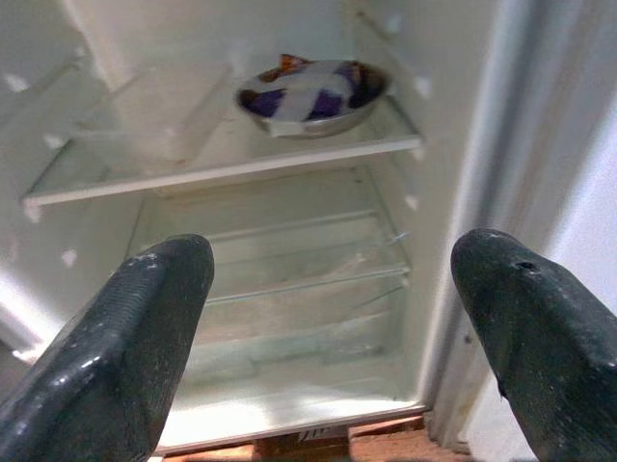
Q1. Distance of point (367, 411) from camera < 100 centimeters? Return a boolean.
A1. true

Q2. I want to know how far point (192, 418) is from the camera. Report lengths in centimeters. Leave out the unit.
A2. 60.3

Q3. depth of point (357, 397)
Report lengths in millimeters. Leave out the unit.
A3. 602

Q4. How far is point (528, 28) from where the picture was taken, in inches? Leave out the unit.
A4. 8.3

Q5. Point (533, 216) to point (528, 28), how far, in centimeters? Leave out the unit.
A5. 11.9

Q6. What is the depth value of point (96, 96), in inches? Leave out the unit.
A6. 20.7

